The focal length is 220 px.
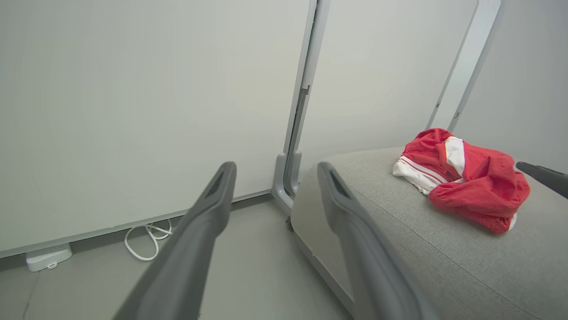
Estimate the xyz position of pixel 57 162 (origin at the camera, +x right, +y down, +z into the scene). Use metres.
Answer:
(-0.511, 0.020, 0.466)

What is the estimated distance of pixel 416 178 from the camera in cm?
46.9

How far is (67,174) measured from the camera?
0.49 m

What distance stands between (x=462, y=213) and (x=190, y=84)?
2.148 ft

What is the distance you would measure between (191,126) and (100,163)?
0.766ft

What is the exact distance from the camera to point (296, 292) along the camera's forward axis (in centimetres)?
59.1

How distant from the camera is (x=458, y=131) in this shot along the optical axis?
1270 millimetres

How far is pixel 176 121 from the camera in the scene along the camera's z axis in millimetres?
578

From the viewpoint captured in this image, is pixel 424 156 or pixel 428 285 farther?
pixel 424 156

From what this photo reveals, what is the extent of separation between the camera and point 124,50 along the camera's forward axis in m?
0.46

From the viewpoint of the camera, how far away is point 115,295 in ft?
1.66

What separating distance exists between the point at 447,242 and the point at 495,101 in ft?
3.90

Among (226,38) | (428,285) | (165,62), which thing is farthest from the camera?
(226,38)

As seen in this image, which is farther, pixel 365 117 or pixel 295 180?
pixel 365 117

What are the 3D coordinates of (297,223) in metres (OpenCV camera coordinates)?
(0.040, 0.203, 0.628)

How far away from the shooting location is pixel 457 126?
1.27m

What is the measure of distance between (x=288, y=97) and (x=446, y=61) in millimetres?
1062

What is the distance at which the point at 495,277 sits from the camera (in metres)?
0.29

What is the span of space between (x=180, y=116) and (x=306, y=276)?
0.58 meters

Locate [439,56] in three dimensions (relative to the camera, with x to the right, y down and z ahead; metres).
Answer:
(0.833, -0.518, 1.131)

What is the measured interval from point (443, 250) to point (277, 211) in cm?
61.8

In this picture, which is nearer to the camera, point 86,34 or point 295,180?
point 86,34

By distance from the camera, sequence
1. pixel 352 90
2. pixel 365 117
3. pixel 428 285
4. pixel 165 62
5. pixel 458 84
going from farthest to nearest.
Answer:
pixel 458 84 → pixel 365 117 → pixel 352 90 → pixel 165 62 → pixel 428 285
